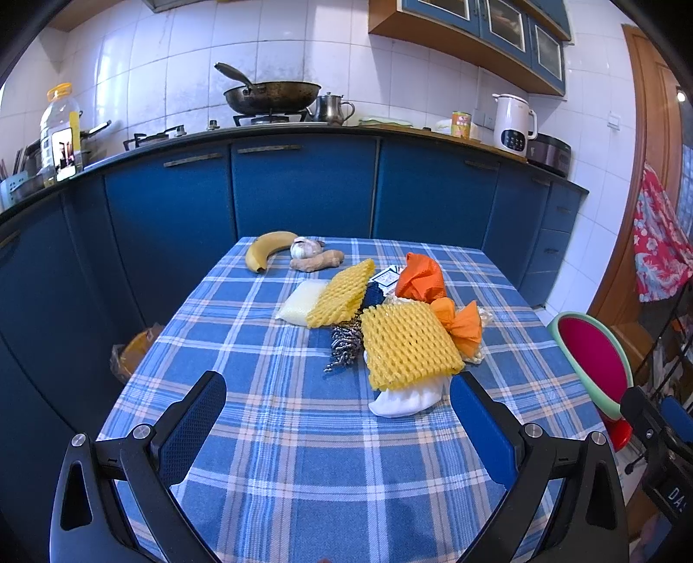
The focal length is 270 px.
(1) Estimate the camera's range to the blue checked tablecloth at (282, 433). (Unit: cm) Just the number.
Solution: 20.1
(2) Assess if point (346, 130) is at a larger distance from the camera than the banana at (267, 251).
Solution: Yep
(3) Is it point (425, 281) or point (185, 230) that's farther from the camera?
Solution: point (185, 230)
